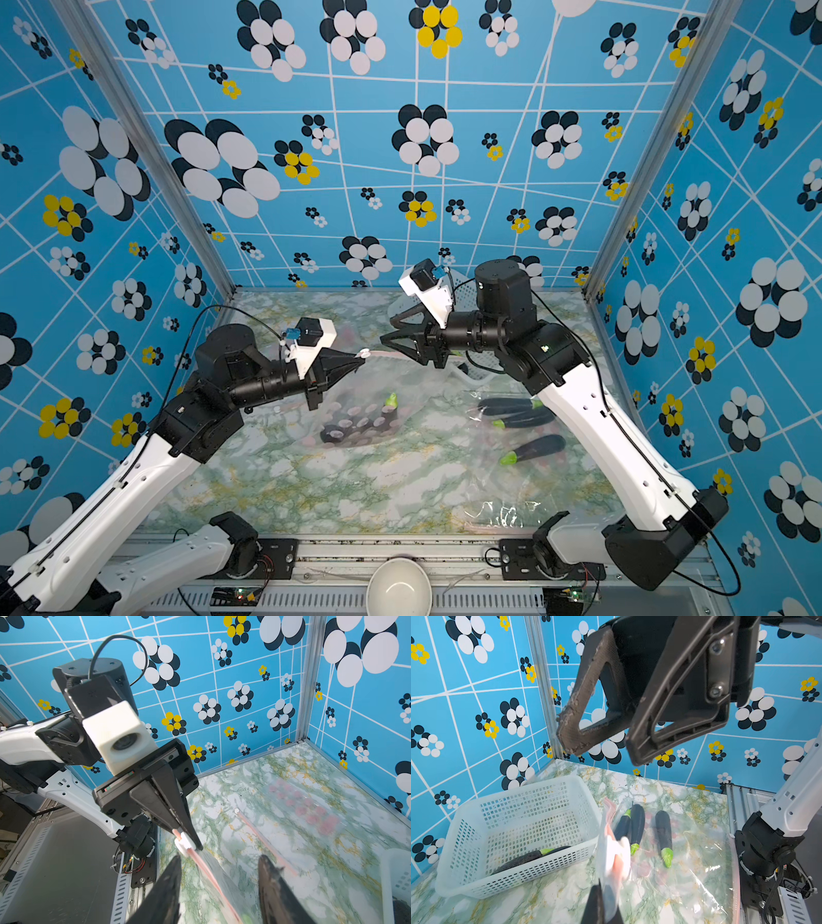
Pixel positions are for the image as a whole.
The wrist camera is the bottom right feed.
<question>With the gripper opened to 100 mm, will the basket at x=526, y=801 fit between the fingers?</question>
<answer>No.</answer>
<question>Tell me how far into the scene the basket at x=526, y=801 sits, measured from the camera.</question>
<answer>About 61.8 cm from the camera.</answer>
